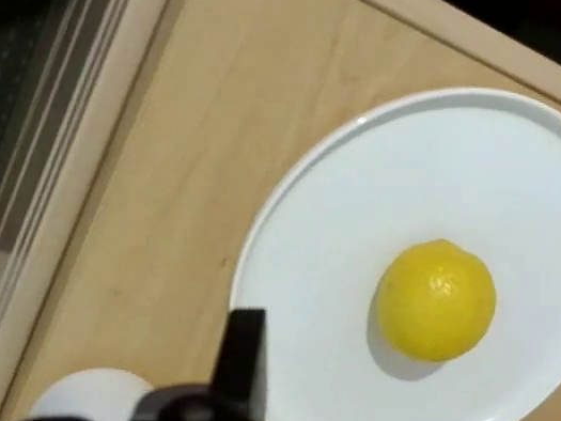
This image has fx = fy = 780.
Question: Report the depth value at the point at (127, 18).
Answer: By my estimate, the point at (127, 18) is 0.416 m from the camera.

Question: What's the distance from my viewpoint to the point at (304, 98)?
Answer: The range from the camera to the point at (304, 98) is 0.422 m.

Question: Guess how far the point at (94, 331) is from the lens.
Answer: From the viewpoint of this photo, the point at (94, 331) is 0.447 m away.

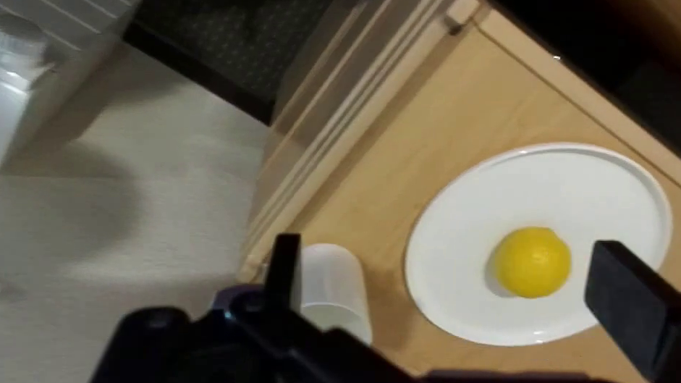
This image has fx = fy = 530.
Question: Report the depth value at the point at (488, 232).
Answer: By my estimate, the point at (488, 232) is 0.541 m from the camera.

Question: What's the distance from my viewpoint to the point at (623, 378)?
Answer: The range from the camera to the point at (623, 378) is 0.685 m.

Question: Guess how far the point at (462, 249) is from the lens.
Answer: From the viewpoint of this photo, the point at (462, 249) is 0.552 m away.

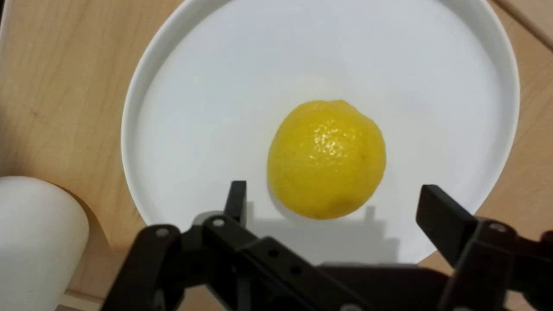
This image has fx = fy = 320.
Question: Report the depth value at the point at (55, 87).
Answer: By my estimate, the point at (55, 87) is 0.193 m from the camera.

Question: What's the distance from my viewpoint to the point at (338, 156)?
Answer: The range from the camera to the point at (338, 156) is 0.168 m.

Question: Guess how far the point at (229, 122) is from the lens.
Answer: From the viewpoint of this photo, the point at (229, 122) is 0.206 m away.

